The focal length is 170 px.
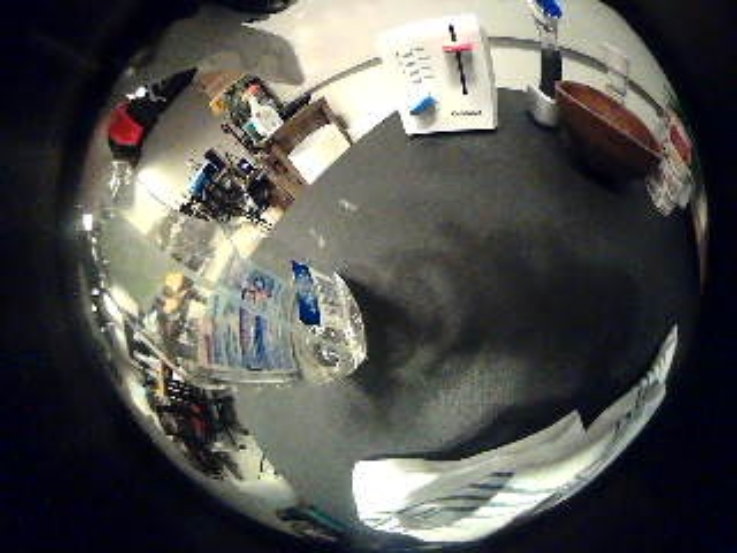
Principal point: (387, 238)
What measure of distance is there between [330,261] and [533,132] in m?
0.363

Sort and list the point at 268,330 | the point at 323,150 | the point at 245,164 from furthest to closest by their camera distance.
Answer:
the point at 245,164, the point at 323,150, the point at 268,330

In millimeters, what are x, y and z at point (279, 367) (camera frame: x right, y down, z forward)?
(-57, 69, 63)

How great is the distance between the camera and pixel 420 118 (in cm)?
25.2

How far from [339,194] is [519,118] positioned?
1.155 ft

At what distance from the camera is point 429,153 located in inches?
9.83

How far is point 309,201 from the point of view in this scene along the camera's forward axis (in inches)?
11.74

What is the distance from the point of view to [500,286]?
4.93 inches

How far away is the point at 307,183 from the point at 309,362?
40.13 inches

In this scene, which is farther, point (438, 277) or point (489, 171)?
point (489, 171)

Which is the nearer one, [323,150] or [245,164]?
[323,150]

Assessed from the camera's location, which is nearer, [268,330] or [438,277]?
[268,330]

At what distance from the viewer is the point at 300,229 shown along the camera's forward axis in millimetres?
264

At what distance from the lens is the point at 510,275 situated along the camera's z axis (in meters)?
0.127

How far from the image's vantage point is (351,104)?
791 mm

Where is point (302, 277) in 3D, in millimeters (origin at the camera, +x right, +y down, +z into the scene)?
(-58, 29, 102)

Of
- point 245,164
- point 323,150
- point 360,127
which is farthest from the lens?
point 245,164

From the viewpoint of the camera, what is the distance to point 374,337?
13.9 cm

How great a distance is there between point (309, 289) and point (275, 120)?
0.987m

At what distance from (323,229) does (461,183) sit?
0.197m

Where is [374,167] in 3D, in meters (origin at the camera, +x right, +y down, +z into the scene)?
(-0.030, -0.110, 0.280)

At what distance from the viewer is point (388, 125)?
1.173 ft
